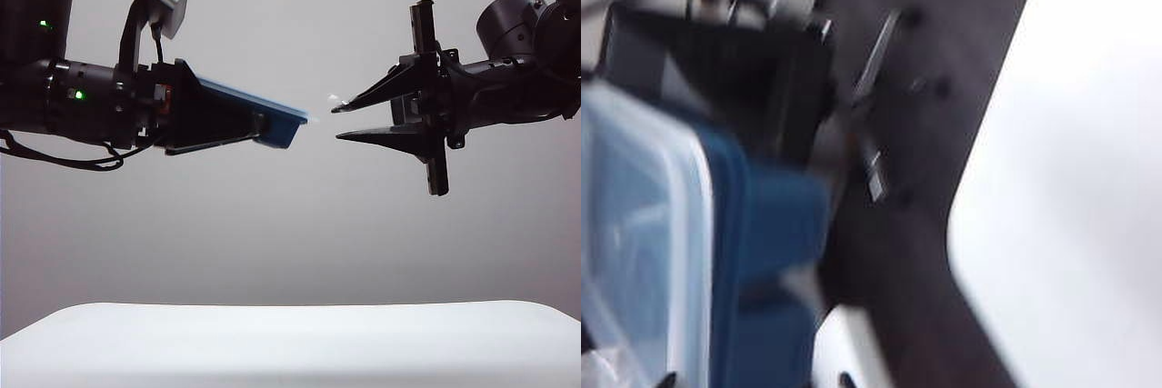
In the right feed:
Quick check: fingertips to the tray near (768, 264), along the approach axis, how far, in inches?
1.6
